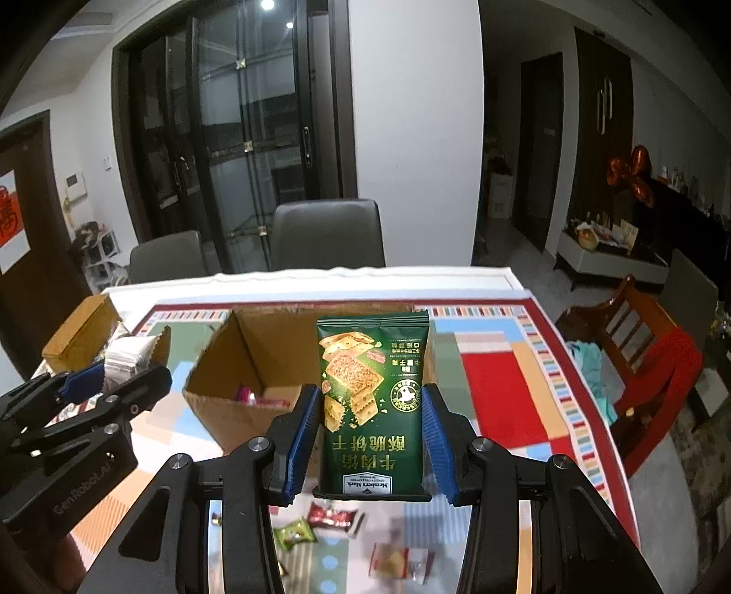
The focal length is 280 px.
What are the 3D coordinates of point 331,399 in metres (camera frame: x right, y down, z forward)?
(-0.016, 0.035, 0.113)

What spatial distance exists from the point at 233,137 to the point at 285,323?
1.433m

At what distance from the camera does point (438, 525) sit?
0.795 ft

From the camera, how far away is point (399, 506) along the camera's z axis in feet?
0.872

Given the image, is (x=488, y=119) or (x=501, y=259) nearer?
(x=501, y=259)

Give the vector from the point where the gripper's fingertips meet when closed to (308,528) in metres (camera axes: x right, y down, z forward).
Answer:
(-0.067, 0.194, 0.105)

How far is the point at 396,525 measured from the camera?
24.7 cm

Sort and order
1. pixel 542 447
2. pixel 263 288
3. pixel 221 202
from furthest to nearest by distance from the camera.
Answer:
pixel 221 202
pixel 263 288
pixel 542 447

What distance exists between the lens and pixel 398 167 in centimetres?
117.0

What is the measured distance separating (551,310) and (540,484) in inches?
81.09

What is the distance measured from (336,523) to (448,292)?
19.72 inches

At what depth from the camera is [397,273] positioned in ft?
2.231

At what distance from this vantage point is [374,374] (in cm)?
11.7

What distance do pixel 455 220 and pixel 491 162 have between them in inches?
93.31

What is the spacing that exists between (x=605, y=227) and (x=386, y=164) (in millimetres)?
1974

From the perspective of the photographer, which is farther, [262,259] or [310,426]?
[262,259]

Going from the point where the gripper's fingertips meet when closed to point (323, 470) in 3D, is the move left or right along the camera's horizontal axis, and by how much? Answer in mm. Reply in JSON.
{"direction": "left", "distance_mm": 20}

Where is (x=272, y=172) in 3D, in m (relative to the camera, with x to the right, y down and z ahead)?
(-0.524, -0.764, 1.315)

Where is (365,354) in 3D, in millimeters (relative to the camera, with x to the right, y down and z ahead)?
(-2, 17, 121)

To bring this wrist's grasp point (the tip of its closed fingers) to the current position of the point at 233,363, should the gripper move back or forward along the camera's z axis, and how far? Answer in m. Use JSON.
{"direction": "forward", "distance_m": 0.193}

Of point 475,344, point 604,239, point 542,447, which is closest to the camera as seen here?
point 542,447

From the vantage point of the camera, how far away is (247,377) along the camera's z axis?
358 mm

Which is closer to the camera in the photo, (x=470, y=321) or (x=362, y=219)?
(x=470, y=321)

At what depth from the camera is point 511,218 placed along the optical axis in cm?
308.2

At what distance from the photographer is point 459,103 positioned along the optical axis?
94.8cm

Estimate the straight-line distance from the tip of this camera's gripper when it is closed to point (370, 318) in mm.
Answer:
35

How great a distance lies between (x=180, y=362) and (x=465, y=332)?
0.551 metres
